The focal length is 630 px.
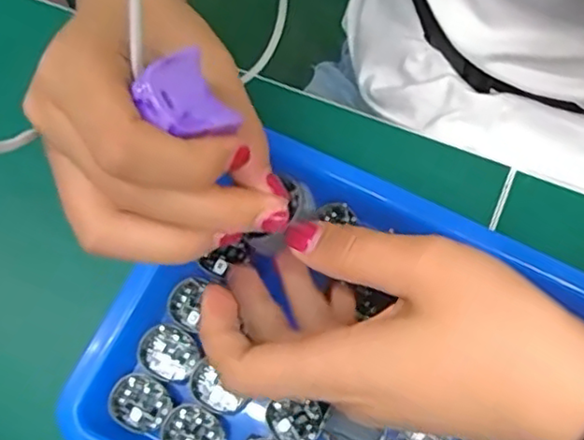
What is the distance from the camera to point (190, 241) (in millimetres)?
209

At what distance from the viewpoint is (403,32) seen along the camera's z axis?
39.9 cm

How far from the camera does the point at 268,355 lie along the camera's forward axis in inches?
7.95

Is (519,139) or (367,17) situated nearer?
(519,139)

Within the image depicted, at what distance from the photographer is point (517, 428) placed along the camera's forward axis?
6.98 inches

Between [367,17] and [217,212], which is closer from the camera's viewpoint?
[217,212]

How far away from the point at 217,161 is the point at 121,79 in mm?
35

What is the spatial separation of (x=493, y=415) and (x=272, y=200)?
96 mm

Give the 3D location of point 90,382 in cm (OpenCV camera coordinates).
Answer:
(-9.1, 7.4, 29.3)

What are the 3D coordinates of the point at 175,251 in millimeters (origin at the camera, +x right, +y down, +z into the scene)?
(-38, 10, 211)

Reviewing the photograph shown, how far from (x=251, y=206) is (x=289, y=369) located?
0.05 m

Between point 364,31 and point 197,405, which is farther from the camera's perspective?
point 364,31

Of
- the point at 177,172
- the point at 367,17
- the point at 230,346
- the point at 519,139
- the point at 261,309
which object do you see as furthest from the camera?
the point at 367,17

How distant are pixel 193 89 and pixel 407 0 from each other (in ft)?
0.83

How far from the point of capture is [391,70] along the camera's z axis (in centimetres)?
39.8

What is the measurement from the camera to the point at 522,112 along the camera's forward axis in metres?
0.34

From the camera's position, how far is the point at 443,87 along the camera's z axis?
364 mm

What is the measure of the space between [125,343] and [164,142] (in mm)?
148

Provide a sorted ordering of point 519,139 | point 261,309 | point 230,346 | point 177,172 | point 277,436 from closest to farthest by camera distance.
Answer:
point 177,172, point 230,346, point 261,309, point 277,436, point 519,139

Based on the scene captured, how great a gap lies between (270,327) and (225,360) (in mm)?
35

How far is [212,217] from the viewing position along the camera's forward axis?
0.20 m

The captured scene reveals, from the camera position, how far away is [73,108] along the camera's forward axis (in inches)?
7.58

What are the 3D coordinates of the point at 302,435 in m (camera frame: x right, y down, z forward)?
(0.005, 0.099, 0.287)
